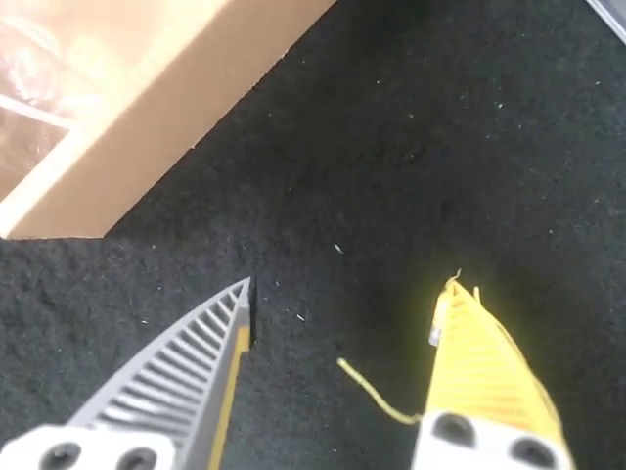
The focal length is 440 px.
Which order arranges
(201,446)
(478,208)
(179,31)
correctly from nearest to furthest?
(201,446)
(179,31)
(478,208)

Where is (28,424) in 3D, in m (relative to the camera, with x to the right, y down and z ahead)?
(-0.110, 0.078, 0.180)

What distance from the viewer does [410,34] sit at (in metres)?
0.175

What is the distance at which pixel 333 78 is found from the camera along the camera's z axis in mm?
177

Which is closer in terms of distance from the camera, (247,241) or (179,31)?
(179,31)

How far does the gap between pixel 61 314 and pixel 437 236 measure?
0.502 ft

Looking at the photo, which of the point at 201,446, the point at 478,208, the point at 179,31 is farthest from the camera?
the point at 478,208

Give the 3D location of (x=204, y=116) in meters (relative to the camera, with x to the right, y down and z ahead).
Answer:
(-0.037, -0.043, 0.168)

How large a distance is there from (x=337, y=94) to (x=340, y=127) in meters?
0.013

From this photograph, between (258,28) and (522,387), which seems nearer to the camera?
(522,387)

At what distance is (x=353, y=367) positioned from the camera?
0.167 metres

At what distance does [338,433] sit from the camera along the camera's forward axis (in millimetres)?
166

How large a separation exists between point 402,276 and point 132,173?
0.347ft

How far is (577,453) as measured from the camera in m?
0.155

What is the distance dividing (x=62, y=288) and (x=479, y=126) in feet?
0.582

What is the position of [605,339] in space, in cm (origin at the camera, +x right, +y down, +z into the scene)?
(10.8, 3.8, 15.7)

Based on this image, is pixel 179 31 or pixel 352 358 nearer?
pixel 179 31

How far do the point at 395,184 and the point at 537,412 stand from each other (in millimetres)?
101

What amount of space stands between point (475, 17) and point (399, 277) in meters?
0.105

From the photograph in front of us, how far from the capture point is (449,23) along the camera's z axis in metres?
0.173

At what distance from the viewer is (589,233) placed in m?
0.161

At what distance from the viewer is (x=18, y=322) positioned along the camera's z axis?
18.4cm

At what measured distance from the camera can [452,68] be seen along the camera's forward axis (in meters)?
0.171
